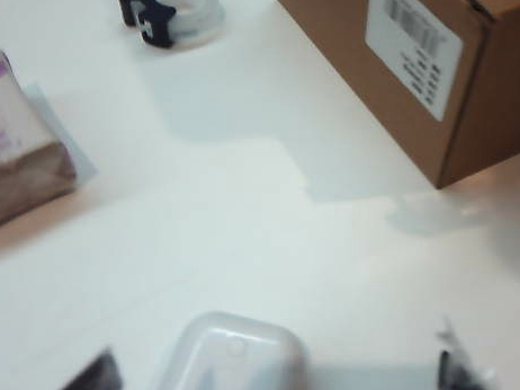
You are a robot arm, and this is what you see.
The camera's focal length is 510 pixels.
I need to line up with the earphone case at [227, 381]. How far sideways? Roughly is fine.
2 cm left.
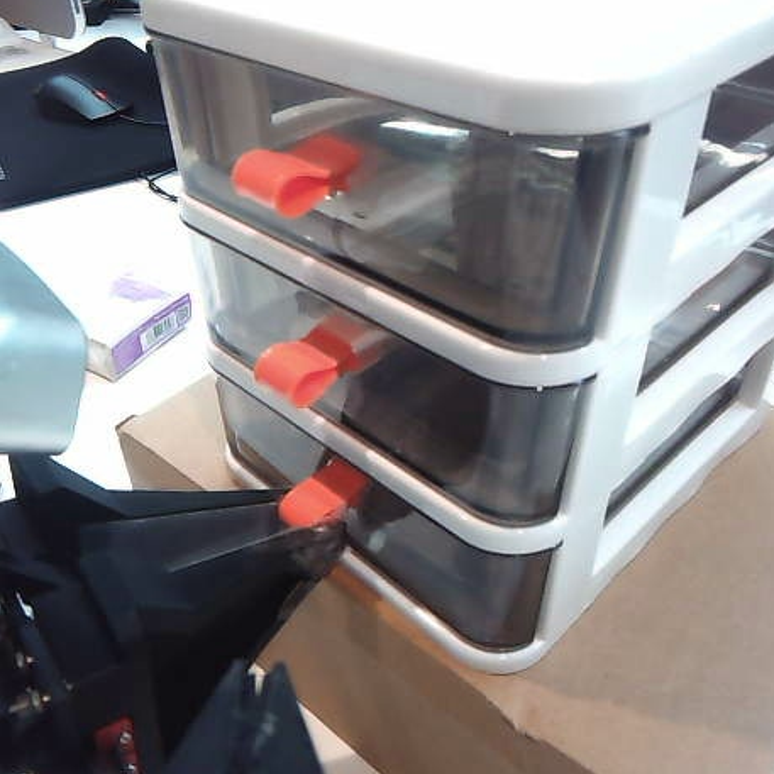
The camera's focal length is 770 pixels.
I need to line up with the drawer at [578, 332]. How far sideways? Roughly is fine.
5 cm right.
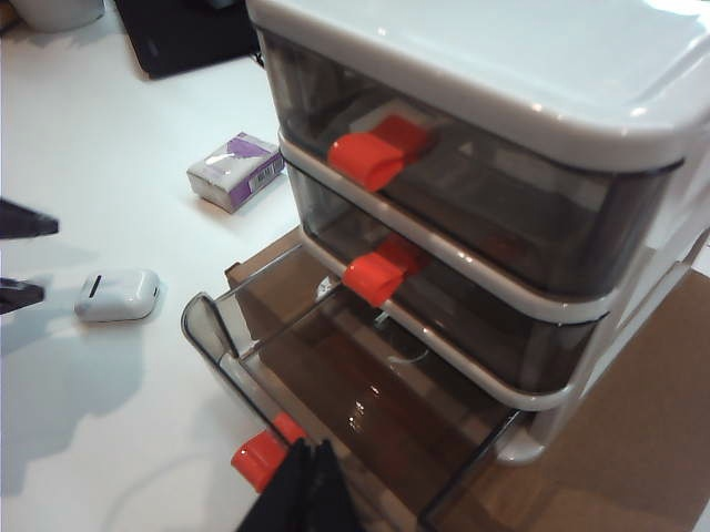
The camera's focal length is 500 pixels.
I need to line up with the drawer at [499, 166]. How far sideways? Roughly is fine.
4 cm right.
